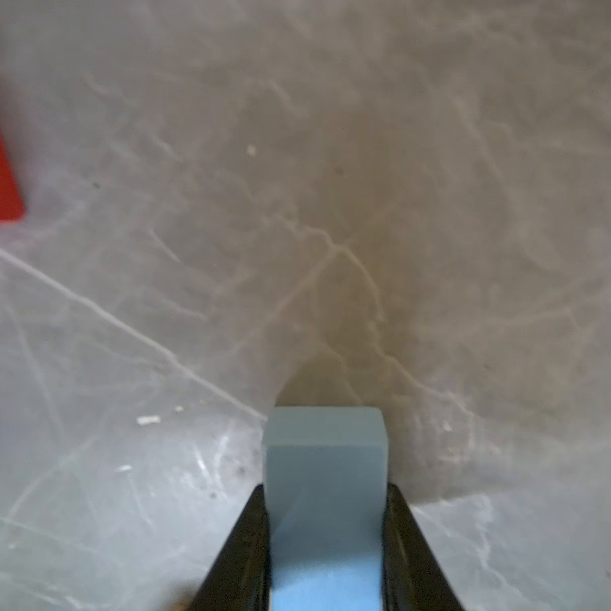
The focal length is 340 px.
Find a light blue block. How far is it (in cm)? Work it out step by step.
Location: (324, 446)
Edges: (267, 508), (384, 508)
Span in pixels = 384 - 267 = 117 px
Physical span: about 2.7 cm
Distance = focal length * physical span / span in pixels = 340 * 2.7 / 117 = 7.8 cm
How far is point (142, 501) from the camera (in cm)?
10.2
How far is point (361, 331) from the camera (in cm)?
8.7
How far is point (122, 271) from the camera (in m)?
0.085
